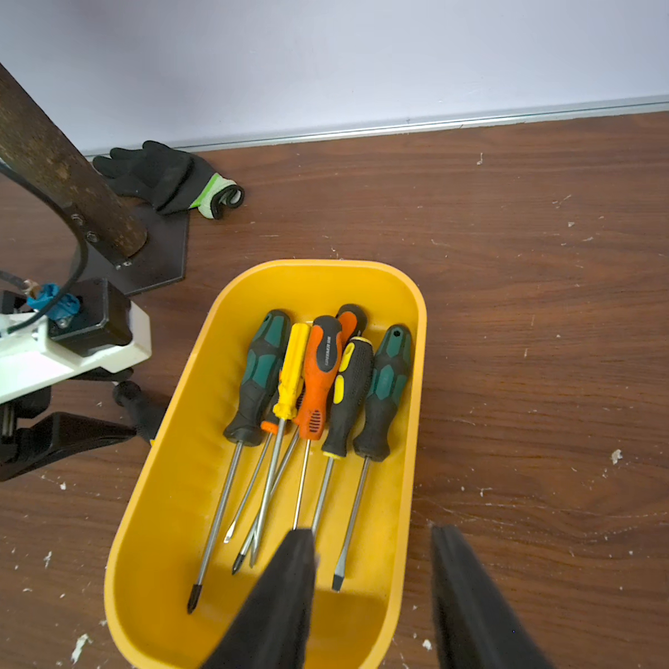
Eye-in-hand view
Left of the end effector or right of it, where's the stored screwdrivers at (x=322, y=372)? left
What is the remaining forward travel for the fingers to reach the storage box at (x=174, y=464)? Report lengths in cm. 12.9
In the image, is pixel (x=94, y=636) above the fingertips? no
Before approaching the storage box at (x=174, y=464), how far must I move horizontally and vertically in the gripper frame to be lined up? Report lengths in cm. left by 12.5, down by 9.9
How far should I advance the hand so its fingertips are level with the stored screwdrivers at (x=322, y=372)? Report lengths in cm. 17.4
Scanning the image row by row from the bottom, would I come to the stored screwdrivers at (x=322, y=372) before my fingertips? no
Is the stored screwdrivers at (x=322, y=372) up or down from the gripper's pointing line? down
